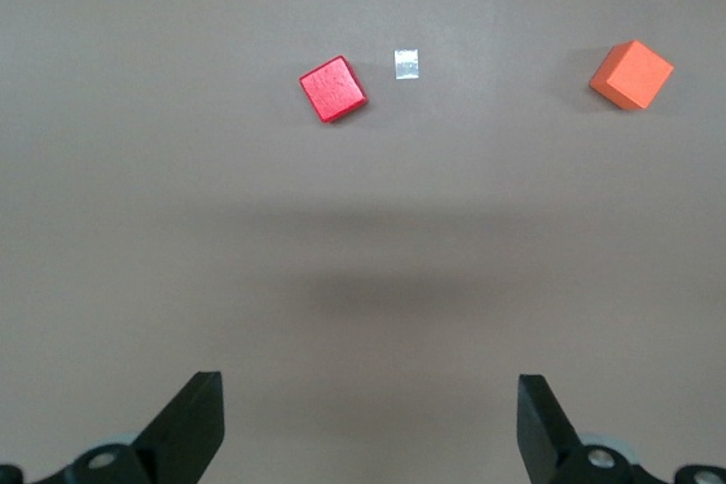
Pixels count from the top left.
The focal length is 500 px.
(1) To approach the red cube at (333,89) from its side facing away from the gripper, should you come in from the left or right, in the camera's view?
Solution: left
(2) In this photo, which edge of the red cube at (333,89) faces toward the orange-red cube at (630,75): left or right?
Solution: right
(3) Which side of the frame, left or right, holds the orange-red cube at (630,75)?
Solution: right
